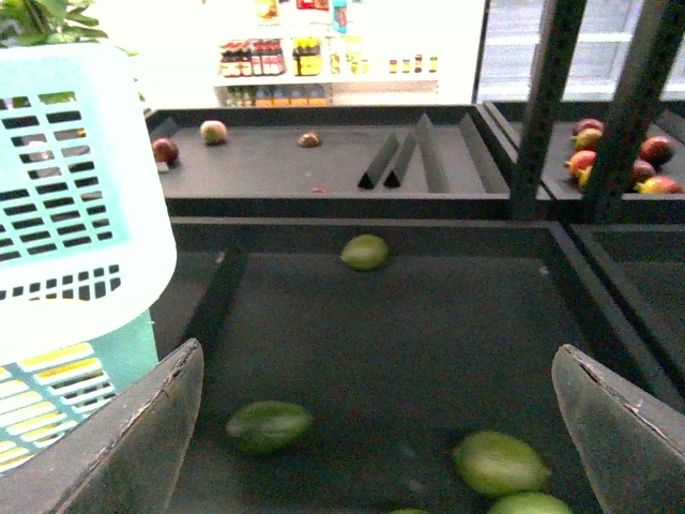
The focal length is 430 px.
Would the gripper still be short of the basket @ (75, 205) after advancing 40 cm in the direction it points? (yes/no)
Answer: No
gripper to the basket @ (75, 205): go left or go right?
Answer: Left
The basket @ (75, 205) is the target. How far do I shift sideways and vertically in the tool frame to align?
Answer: 24.8 cm to the left / 7.5 cm down
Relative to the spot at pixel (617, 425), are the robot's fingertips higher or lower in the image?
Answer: Higher
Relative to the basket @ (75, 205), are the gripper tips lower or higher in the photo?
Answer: Lower
